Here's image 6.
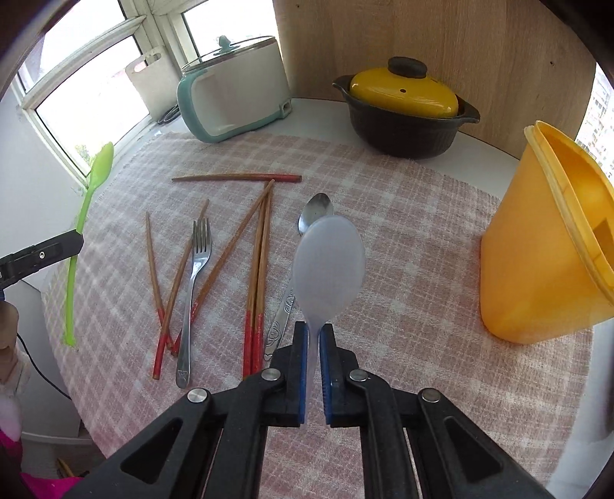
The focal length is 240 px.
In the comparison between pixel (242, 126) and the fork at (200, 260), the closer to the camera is the fork at (200, 260).
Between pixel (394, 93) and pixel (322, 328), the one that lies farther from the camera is pixel (394, 93).
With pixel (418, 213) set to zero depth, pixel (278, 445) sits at -75 millimeters.
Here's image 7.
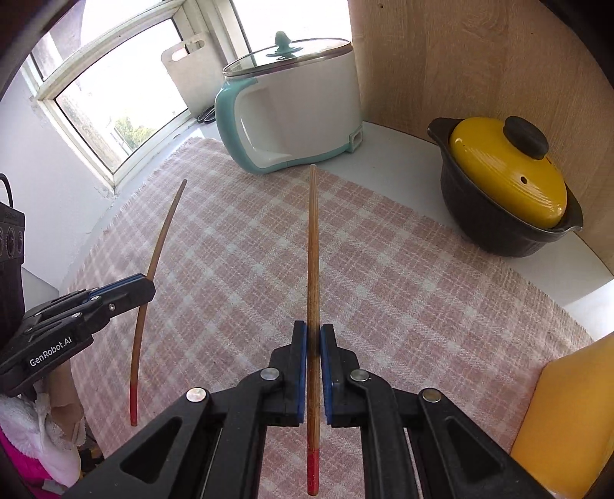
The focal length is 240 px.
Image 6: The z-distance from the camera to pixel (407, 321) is 180 millimeters.
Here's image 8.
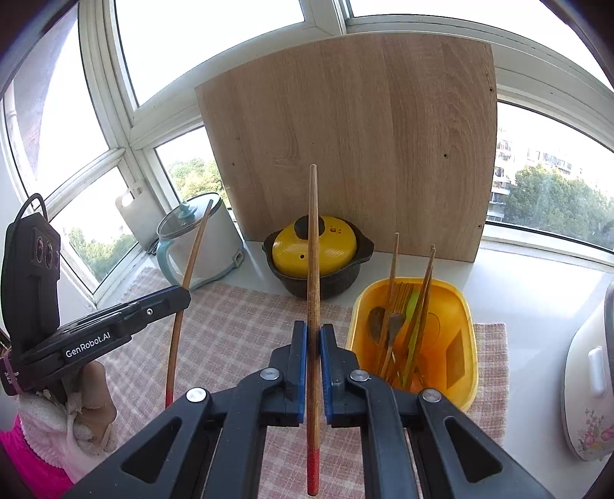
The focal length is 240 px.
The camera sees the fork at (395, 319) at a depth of 239 millimeters.
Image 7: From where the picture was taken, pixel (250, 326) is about 199 millimeters away.
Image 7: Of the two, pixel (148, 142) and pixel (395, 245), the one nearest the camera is pixel (395, 245).
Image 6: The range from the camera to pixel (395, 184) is 245 millimeters.
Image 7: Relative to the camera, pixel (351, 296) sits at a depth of 193 millimeters.
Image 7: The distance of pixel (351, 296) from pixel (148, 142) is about 596 millimeters.
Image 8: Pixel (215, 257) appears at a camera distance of 475 millimeters.
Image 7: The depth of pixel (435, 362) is 153 millimeters.
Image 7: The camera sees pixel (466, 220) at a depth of 182 millimeters.
